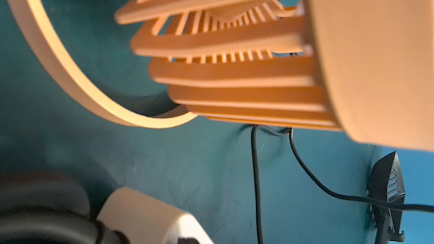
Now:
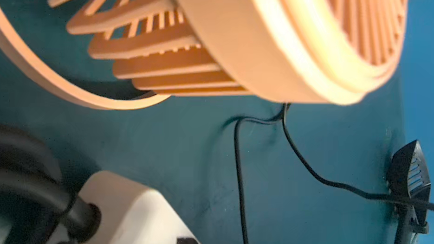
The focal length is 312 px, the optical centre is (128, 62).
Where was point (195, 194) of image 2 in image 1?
[212, 210]
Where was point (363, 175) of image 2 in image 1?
[349, 184]
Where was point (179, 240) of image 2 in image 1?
on the gripper
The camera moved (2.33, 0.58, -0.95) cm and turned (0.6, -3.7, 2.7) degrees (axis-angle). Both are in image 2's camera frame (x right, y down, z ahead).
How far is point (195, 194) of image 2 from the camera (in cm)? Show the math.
Same point in image 1: (212, 210)
Lens distortion: small, but non-square pixels can throw off triangulation
Estimated depth: about 18.0 cm
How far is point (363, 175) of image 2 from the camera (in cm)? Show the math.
Same point in image 1: (349, 184)
Lens distortion: small, but non-square pixels can throw off triangulation
Estimated depth: about 39.0 cm
